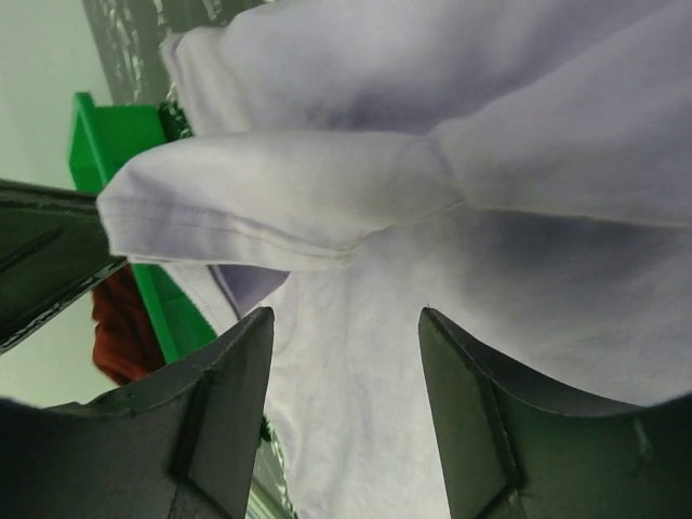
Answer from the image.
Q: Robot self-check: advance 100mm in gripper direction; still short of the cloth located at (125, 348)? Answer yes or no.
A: no
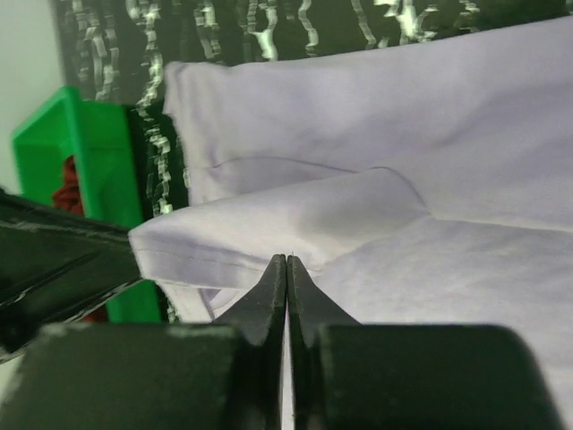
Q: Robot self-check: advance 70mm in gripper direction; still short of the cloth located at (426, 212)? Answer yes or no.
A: no
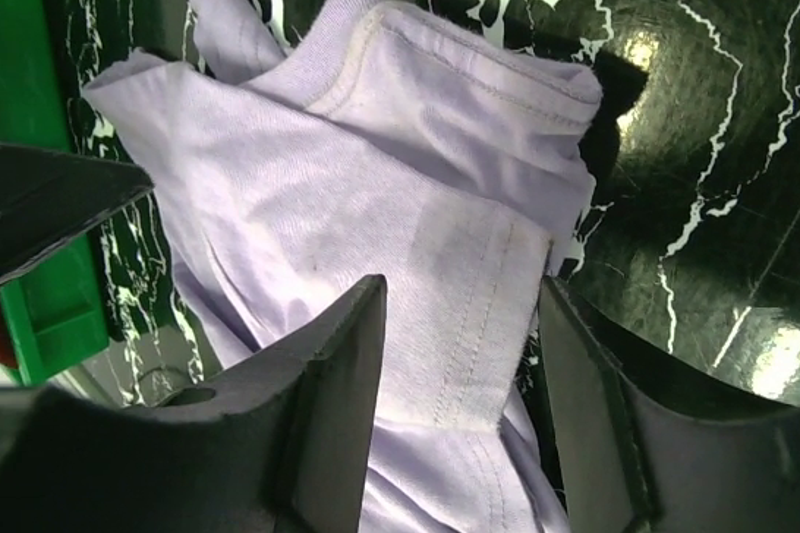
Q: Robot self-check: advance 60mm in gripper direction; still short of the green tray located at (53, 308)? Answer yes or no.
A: yes
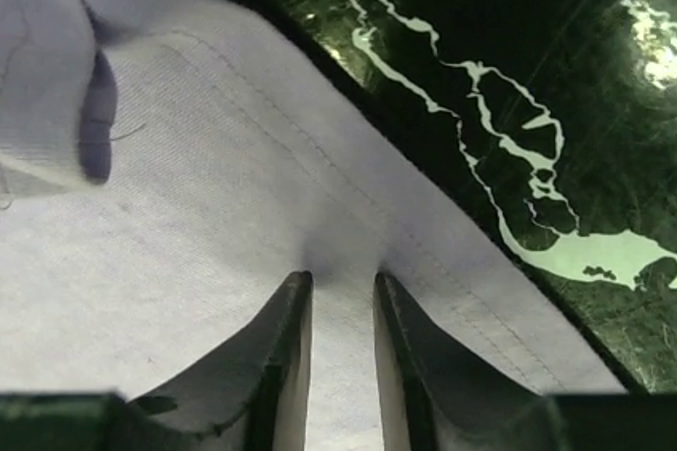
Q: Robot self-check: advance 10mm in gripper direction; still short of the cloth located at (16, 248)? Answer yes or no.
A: yes
